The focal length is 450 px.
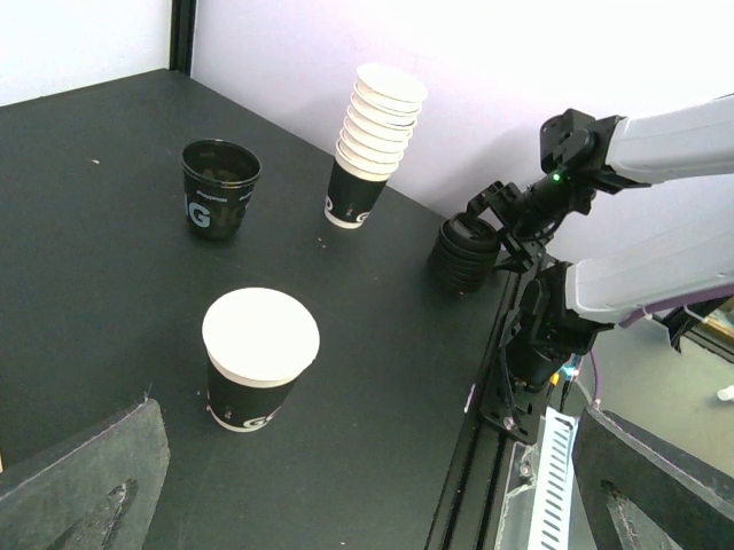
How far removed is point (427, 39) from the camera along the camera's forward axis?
689 mm

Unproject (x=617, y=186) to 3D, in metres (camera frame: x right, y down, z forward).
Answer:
(0.275, -0.102, 0.494)

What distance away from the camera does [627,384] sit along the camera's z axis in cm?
61.6

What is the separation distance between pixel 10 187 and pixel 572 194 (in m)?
0.646

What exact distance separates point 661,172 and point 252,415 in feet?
1.388

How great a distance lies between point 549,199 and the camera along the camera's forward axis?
54.8 cm

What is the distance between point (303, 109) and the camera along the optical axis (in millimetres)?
833

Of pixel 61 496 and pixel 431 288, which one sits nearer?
pixel 61 496

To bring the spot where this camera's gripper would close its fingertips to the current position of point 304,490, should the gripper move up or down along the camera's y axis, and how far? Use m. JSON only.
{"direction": "down", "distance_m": 0.148}

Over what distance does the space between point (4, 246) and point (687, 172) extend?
0.653m

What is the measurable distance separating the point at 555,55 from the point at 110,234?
635mm

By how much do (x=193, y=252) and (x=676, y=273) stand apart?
489 mm

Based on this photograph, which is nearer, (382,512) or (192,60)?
(382,512)

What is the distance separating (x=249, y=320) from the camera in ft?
1.145

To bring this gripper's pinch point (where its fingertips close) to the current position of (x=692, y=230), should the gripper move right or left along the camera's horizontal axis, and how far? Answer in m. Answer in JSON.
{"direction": "right", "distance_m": 0.266}

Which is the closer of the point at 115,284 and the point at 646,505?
the point at 646,505

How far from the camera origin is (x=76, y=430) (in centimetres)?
35.5

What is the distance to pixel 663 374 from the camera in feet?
2.163

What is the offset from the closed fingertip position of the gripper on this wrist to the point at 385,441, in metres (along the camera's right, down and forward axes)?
(0.016, 0.127, 0.343)

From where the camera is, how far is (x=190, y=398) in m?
0.405

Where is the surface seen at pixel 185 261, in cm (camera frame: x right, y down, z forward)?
(-21.1, -1.9, 51.4)

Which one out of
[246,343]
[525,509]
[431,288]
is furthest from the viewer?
[431,288]

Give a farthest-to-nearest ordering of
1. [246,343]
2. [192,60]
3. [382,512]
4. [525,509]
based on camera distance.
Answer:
[192,60] → [525,509] → [382,512] → [246,343]

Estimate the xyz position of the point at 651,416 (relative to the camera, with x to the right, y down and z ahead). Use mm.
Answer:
(373, 182, 586)

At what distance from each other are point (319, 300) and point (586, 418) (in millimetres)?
462

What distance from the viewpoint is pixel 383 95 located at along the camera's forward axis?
1.690 ft

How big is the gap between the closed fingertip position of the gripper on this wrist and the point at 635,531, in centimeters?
5.1
